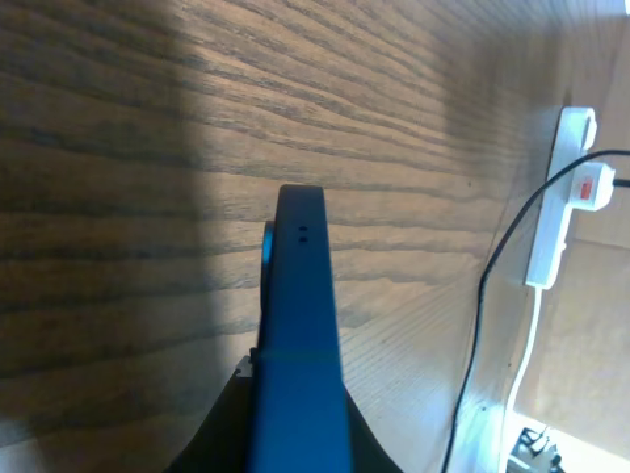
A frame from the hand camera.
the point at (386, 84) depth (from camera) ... 170 mm.
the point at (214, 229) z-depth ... 114 mm.
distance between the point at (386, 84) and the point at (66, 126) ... 125 mm.
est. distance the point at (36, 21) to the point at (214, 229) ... 60 mm.
